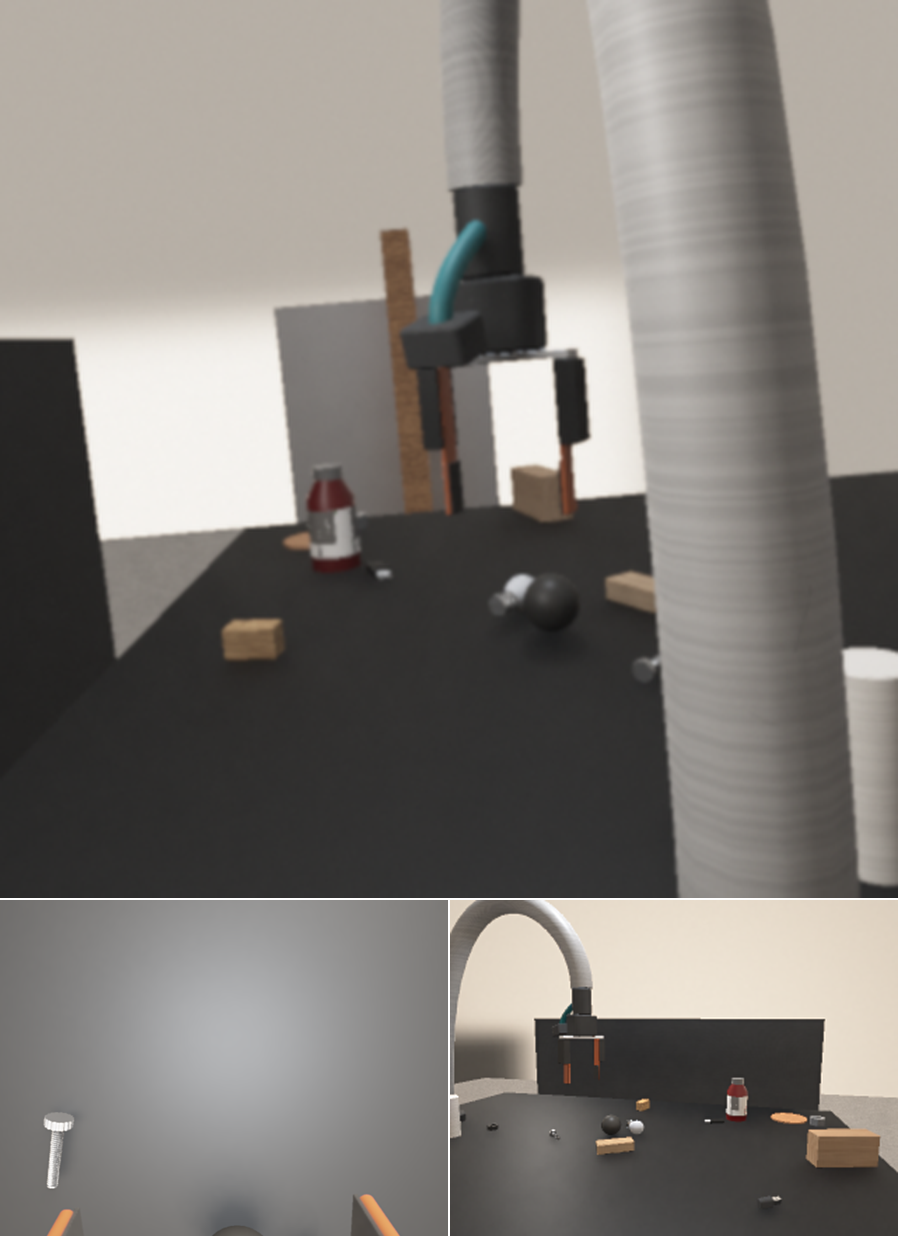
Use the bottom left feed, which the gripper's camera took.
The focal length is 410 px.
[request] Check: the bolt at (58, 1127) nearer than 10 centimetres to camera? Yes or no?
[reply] No
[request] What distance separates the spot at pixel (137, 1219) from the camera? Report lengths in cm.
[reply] 23.6
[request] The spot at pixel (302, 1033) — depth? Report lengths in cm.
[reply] 21.3
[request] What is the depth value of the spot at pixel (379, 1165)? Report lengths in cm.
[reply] 23.3
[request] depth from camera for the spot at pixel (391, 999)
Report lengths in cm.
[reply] 21.0
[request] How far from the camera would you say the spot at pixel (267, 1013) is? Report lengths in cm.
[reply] 21.0
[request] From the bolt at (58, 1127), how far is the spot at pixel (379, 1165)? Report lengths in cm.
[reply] 17.4
